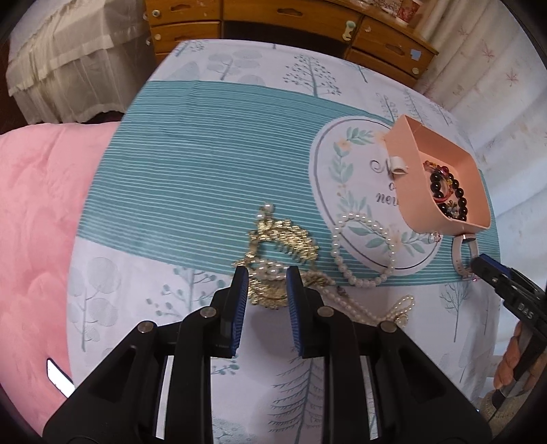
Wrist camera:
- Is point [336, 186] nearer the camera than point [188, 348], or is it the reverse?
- point [188, 348]
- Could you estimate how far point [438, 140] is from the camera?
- 210 millimetres
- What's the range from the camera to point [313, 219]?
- 185 millimetres
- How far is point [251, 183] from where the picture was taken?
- 189 millimetres
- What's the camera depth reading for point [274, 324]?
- 151 millimetres
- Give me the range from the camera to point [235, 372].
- 134 millimetres
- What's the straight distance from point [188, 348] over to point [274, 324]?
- 108 millimetres
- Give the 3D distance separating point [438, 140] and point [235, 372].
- 359 millimetres
